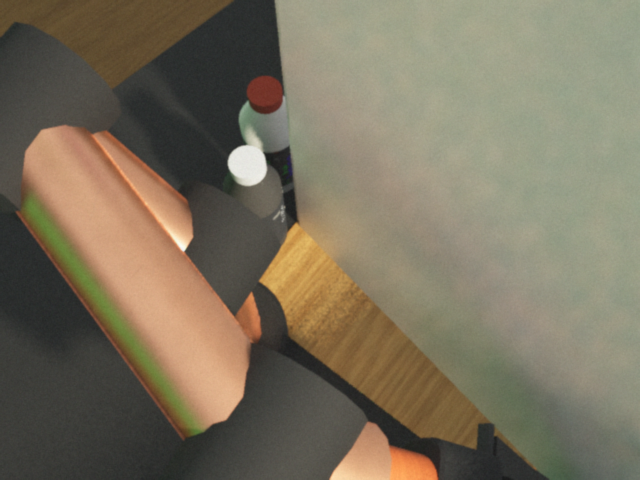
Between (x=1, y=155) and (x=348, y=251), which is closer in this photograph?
(x=1, y=155)

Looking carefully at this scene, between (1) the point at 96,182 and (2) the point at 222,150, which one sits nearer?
(1) the point at 96,182

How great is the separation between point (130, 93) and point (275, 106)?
0.244 meters

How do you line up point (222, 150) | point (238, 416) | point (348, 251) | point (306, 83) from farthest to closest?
point (222, 150), point (348, 251), point (306, 83), point (238, 416)

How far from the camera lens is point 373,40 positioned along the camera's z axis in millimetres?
408

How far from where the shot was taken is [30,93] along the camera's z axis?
46.0 centimetres

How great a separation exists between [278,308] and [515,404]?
22.4 centimetres

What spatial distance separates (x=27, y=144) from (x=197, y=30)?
458 mm

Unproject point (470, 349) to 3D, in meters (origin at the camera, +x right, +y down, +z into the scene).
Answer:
(0.117, 0.085, 0.622)

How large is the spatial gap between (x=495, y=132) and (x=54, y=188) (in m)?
0.248

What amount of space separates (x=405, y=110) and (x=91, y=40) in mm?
1728

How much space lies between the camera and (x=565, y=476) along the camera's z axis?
64.8 centimetres

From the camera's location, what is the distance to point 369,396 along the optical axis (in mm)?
726

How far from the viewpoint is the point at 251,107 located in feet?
2.243

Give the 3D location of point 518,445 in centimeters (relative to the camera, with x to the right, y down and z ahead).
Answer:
(17.3, 17.9, 69.6)

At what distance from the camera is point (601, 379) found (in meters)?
0.466

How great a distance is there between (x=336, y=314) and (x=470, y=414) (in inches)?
6.00

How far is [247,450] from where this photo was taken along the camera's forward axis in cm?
41.9

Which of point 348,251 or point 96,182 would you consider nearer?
point 96,182

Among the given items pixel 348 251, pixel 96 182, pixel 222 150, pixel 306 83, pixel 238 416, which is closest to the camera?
pixel 238 416

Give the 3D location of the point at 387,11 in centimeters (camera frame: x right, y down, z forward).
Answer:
(3.2, -10.8, 37.8)

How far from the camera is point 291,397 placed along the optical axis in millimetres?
429

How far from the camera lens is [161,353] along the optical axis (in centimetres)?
43.9
